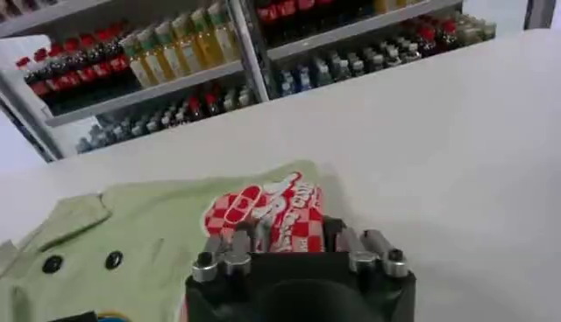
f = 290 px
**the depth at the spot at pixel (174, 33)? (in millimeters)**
1103 millimetres.

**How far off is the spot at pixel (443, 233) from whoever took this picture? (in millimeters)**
198 millimetres.

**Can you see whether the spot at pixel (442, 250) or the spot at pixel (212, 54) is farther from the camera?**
The spot at pixel (212, 54).

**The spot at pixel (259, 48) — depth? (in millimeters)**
1081 millimetres.

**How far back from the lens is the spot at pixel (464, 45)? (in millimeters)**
1100 millimetres.

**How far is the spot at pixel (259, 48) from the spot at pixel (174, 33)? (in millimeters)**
332 millimetres.

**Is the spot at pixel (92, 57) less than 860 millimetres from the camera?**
No.

